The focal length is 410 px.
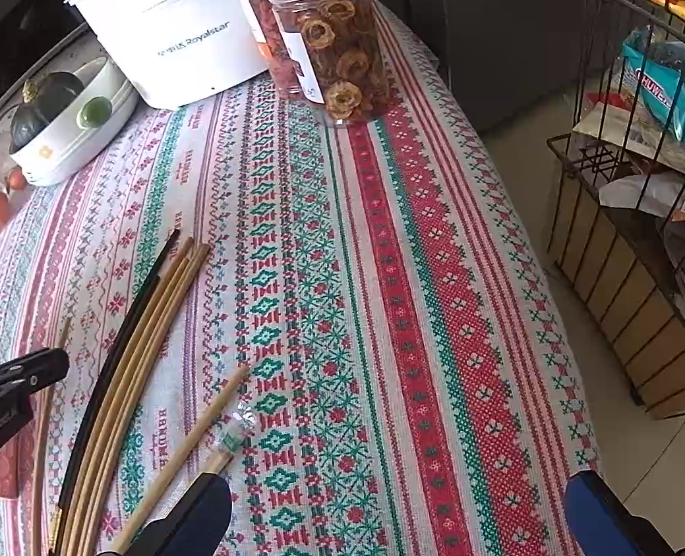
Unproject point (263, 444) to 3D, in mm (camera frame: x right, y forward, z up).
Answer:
(-38, 172, -74)

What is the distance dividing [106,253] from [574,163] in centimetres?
41.4

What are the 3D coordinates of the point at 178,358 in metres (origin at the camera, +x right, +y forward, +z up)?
(-0.092, 0.211, -0.040)

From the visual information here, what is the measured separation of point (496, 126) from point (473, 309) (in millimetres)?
582

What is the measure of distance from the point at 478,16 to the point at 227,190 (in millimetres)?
420

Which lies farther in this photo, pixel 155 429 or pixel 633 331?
pixel 633 331

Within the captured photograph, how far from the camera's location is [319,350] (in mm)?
189

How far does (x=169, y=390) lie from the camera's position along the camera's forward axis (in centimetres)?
20.2

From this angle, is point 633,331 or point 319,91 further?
point 633,331

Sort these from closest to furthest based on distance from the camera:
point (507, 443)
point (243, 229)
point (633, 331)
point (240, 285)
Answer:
point (507, 443) → point (240, 285) → point (243, 229) → point (633, 331)

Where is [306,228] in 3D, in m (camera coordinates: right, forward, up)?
(-0.021, 0.233, 0.029)

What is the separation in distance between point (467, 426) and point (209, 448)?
122mm

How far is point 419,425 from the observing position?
6.10 inches

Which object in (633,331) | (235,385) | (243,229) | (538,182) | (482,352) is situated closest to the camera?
(482,352)

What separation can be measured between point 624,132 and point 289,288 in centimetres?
28.9

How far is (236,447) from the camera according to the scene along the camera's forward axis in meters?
0.17

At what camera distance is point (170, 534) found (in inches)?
2.82

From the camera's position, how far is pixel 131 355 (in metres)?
0.22

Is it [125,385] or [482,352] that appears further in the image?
[125,385]

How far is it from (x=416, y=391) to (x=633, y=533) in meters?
0.11

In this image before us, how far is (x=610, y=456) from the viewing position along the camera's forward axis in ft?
1.19

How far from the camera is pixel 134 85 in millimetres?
350

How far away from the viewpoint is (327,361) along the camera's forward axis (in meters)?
0.18
